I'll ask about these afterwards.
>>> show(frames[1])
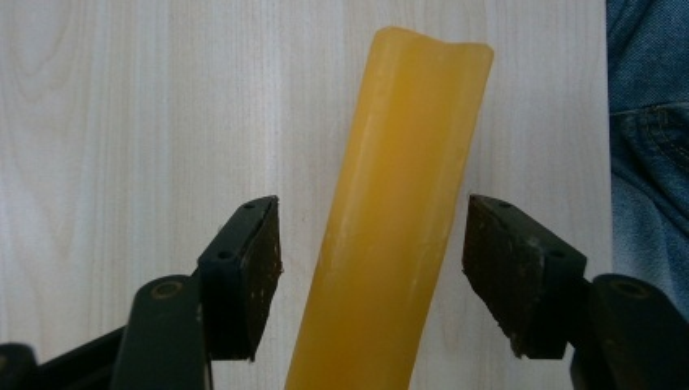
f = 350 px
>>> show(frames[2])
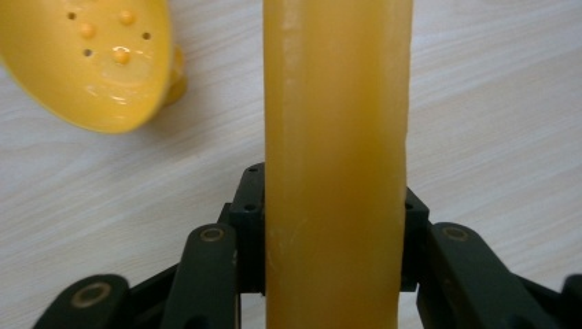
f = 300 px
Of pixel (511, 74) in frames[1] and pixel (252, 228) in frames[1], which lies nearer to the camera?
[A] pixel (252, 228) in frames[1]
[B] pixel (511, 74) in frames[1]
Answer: A
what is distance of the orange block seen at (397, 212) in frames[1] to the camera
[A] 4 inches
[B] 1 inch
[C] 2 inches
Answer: A
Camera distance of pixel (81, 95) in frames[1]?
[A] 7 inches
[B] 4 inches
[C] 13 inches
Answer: A
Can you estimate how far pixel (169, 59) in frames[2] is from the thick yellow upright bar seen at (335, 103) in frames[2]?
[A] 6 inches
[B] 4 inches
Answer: B
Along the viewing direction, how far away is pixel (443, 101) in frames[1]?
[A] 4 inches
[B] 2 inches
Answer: A
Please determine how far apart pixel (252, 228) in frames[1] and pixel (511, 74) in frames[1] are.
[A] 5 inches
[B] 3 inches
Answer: A
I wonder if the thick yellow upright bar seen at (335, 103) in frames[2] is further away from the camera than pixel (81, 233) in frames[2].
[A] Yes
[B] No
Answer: B
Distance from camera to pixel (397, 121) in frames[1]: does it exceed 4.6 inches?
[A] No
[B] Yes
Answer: A
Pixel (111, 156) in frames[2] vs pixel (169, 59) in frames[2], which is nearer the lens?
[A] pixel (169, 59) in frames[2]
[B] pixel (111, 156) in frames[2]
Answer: A
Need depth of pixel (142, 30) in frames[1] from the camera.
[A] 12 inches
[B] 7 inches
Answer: B
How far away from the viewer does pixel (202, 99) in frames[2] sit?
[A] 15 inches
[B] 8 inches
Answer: B
